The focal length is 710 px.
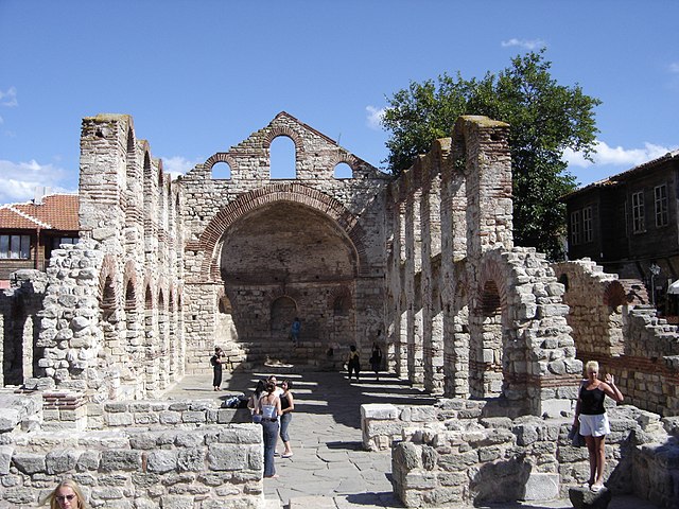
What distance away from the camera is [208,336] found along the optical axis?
24625 mm

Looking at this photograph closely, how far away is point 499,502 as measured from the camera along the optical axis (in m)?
7.33

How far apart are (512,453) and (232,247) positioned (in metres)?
20.3

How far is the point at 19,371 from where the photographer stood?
19.2m

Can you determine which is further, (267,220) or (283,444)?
(267,220)

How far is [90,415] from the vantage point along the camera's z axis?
1102 cm

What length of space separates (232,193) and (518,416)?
53.2ft

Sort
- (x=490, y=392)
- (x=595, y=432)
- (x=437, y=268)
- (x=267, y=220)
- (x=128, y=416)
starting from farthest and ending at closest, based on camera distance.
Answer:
(x=267, y=220) → (x=437, y=268) → (x=490, y=392) → (x=128, y=416) → (x=595, y=432)

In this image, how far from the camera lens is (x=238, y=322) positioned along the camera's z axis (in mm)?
27031

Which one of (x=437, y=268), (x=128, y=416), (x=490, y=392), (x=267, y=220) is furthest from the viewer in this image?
(x=267, y=220)

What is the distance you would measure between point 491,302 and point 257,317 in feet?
49.1

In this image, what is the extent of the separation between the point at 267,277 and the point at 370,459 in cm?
1759

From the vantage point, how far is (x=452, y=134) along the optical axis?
15992 mm

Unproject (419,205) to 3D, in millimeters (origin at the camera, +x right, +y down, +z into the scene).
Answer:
(2353, -1449, 21000)

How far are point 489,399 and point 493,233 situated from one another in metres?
4.00

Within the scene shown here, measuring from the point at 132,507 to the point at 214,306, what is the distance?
59.8 feet

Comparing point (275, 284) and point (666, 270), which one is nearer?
point (666, 270)

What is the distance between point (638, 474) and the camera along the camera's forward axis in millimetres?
7461

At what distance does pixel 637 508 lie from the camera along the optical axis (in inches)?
275

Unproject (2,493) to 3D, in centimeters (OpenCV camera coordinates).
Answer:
(-325, 231, 690)

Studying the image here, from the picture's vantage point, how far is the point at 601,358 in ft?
51.5

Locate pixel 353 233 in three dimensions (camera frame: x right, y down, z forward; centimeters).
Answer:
(50, -72, 2502)

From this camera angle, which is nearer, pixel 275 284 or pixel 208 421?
pixel 208 421
